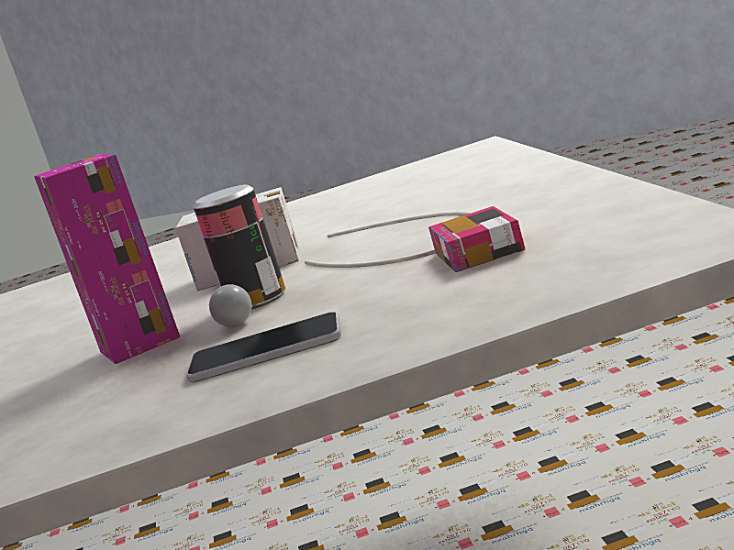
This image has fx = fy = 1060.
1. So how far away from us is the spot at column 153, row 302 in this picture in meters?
1.08 metres.
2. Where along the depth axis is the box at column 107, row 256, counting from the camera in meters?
1.05 metres.
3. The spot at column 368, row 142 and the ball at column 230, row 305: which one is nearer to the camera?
The ball at column 230, row 305.
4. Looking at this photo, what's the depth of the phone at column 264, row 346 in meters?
0.95 metres.
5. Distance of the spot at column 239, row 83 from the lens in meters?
5.48 metres.
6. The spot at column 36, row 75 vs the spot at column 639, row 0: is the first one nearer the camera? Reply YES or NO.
NO.
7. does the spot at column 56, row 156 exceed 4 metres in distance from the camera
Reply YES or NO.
YES.
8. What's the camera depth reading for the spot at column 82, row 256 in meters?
1.04 metres.
